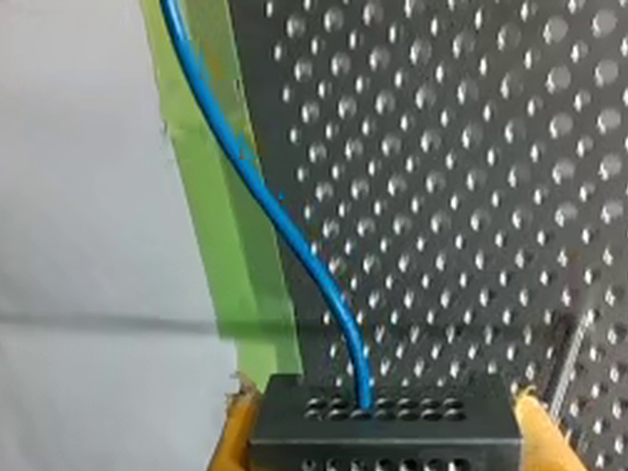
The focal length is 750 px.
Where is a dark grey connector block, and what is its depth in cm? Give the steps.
Pixel: (385, 424)
Endpoints: (250, 437), (519, 437)
Size in pixels = 519 - 250 = 269 px
Physical size ≈ 4.0 cm
Distance from the camera = focal length * physical size / size in pixels = 750 * 4.0 / 269 = 11.2 cm
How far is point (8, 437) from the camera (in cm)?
55.8
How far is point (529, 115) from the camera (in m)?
0.34
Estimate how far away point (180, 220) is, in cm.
42.3
